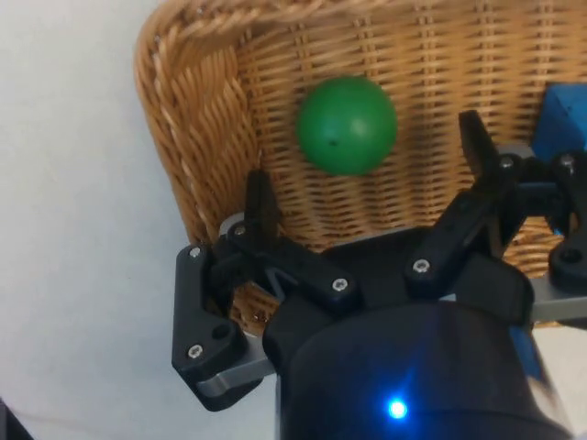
straight-line distance the green ball near <348, 125> to point <105, 55> (cm): 12.6
point <41, 21> camera range (cm): 26.5
the blue cube depth (cm): 24.3
wicker basket in frame: yes
point <29, 398> z-depth (cm): 45.9
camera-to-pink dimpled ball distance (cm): pink dimpled ball not found
